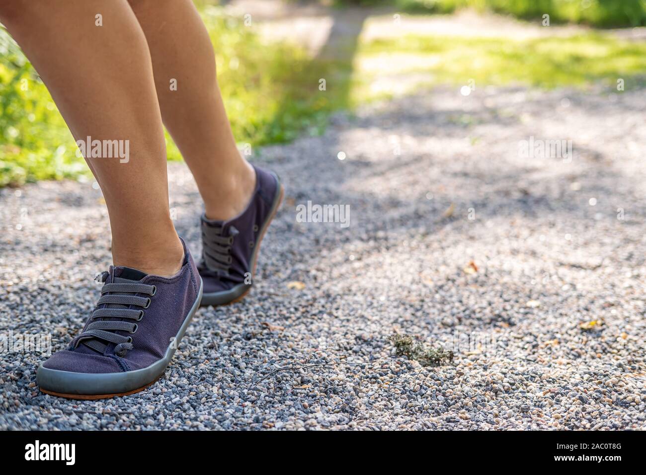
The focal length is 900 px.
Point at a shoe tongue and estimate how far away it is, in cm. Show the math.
Location: (116, 279)
Opposite edges: (89, 352), (129, 267)
Span in the image = √((129 − 89)² + (352 − 267)²) = 94 px
True span ≈ 9.9 cm
Depth = focal length × true span / span in the image = 900 × 9.9 / 94 = 94.8 cm
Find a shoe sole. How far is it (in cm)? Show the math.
Location: (111, 379)
Opposite edges: (46, 393), (199, 307)
Span in the image = √((199 − 46)² + (393 − 307)²) = 176 px
True span ≈ 17.6 cm
Depth = focal length × true span / span in the image = 900 × 17.6 / 176 = 90.0 cm
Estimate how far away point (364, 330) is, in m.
1.108
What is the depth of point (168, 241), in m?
0.953
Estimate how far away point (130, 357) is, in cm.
92.7
